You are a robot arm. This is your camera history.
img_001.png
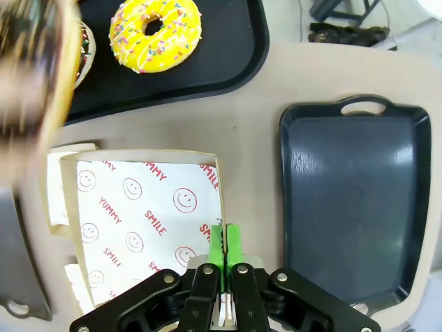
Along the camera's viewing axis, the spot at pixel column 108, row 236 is 0.173 m out.
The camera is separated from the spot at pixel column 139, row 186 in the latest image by 0.163 m.
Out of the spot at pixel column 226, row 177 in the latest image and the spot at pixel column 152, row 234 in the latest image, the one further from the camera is the spot at pixel column 226, row 177 in the latest image.
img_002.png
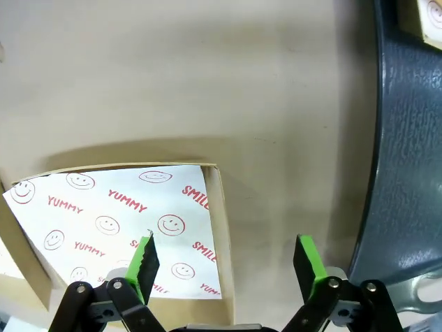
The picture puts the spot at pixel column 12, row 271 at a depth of 0.205 m.
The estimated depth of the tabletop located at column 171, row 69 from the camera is 0.122 m.
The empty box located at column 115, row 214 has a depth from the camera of 0.158 m.
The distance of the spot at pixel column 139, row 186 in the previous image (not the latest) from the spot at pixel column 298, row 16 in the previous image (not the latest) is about 1.279 m.
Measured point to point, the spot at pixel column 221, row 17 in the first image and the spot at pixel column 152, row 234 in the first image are 0.327 m apart.
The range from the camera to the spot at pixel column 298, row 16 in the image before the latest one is 1.083 m.
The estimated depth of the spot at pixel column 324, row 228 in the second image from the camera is 0.158 m.
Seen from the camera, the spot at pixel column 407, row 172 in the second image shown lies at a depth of 0.132 m.
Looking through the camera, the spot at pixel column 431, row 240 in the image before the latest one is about 0.387 m away.
